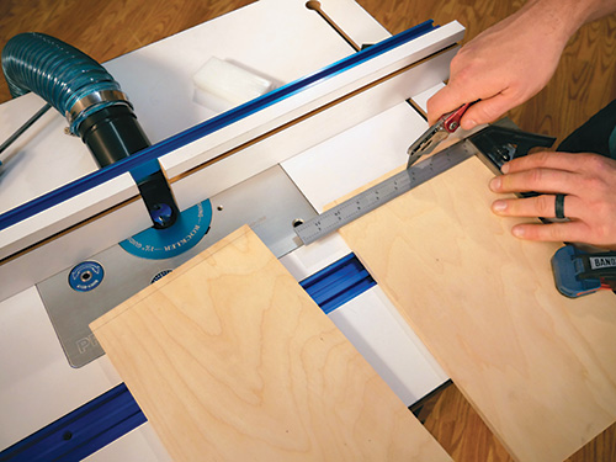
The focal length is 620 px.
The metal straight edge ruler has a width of 2 cm.
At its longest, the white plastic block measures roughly 10 cm.
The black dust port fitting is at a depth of 67 cm.
